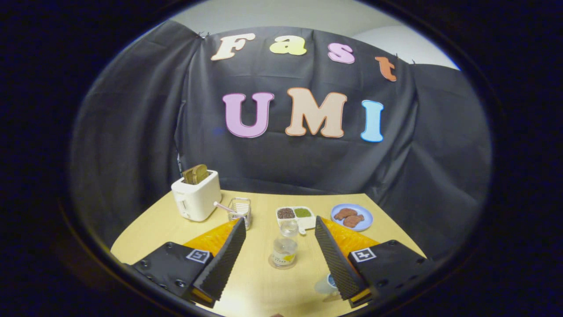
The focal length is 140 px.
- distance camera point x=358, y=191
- 907 millimetres.
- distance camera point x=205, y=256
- 60 millimetres.
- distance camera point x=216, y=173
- 552 millimetres.
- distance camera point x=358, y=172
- 873 millimetres.
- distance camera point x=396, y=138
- 827 millimetres.
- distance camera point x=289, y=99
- 739 millimetres.
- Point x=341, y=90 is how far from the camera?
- 730 millimetres.
